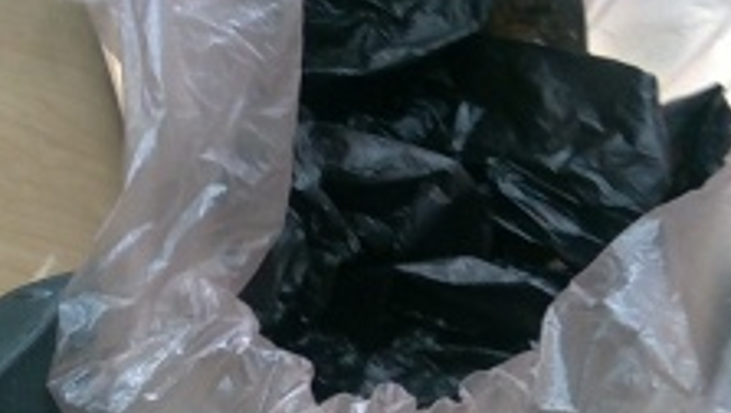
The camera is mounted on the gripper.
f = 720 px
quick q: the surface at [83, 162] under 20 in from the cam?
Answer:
Yes
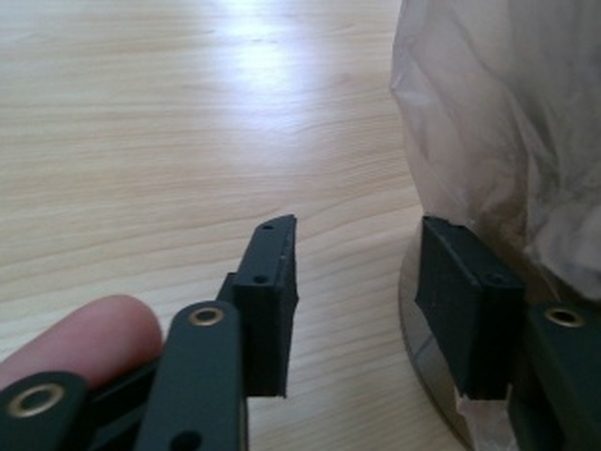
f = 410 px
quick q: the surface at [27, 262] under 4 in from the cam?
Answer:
No
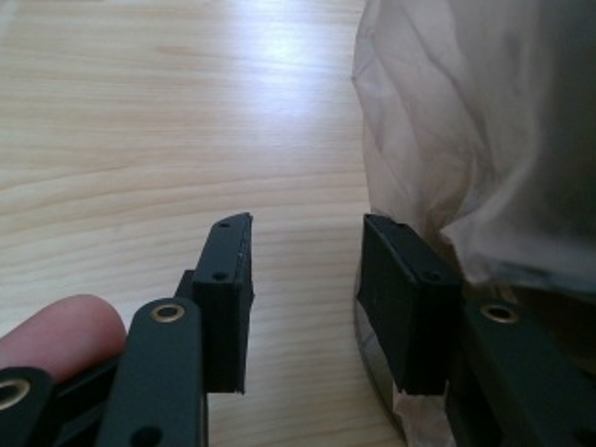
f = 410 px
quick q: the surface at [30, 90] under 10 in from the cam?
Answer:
Yes
